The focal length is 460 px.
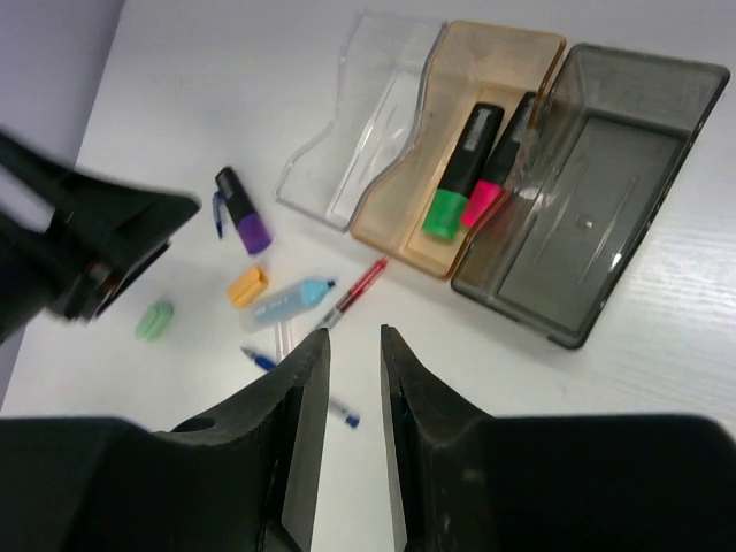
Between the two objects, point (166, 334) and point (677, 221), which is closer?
point (677, 221)

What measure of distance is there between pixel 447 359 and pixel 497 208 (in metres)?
0.114

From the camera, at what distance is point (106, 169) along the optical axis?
58.8 centimetres

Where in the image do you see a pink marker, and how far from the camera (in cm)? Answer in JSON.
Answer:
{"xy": [500, 168], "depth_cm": 31.1}

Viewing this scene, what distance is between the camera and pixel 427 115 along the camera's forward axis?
315mm

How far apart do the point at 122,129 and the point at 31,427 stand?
660 millimetres

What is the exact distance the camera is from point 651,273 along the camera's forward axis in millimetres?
274

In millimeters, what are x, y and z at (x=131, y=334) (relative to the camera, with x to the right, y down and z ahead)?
(-266, 61, 503)

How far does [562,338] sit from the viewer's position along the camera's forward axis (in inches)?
11.28

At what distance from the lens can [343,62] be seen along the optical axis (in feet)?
1.389

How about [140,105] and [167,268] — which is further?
[140,105]

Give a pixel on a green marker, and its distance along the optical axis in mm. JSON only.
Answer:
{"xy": [452, 177], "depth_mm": 330}

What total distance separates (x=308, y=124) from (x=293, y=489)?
1.286 ft

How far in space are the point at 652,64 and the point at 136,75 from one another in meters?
0.600

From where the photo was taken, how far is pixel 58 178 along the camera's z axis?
256 mm

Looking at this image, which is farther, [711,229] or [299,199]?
[299,199]

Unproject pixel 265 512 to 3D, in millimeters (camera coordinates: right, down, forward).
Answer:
(-16, 35, 67)

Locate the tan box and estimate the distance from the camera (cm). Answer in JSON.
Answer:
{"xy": [460, 137], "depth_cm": 33.6}

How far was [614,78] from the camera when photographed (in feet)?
0.855

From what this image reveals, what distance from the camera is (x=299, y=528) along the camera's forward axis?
0.095 m

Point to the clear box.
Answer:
(357, 115)
